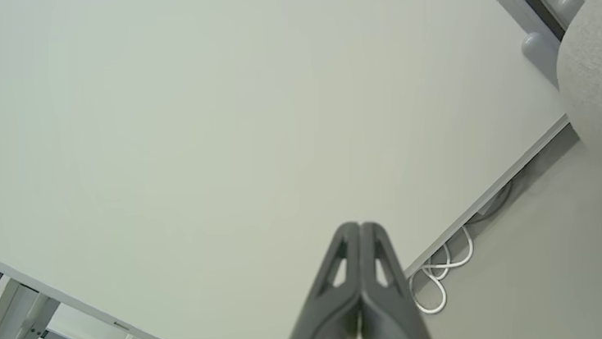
Tell me the distance from the viewpoint to the spot at (533, 32). Tell me briefly.
Answer: Depth: 64.8 cm.
Give the depth of the spot at (213, 287) relative to the camera. Tell me briefly.
Answer: 87.7 cm, roughly.
The spot at (522, 107): less than 50 cm from camera? Answer yes or no.
Answer: No
Which one is more in the foreground, the spot at (13, 332) or the spot at (233, 26)? Tell me briefly.
Answer: Pretty sure it's the spot at (233, 26).
Depth to the spot at (142, 125), please. Tell me briefly.
Answer: 74.4 cm or so.
If I'm looking through this camera, how far away is the spot at (15, 63)? Tell me briefly.
Answer: Close to 71.1 cm.
